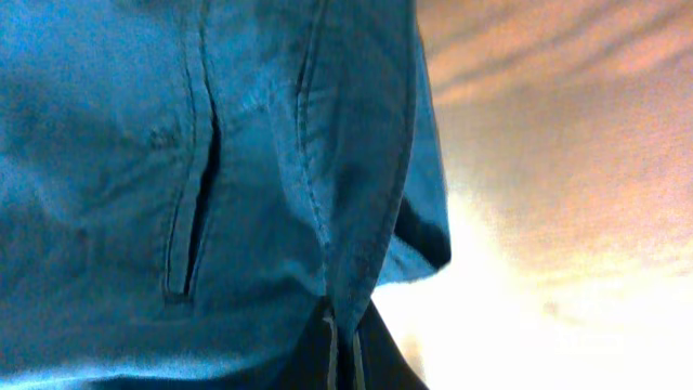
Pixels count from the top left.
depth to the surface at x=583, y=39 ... 7.7 in
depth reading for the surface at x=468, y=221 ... 10.3 in
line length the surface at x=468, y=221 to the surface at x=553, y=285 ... 3.8 in
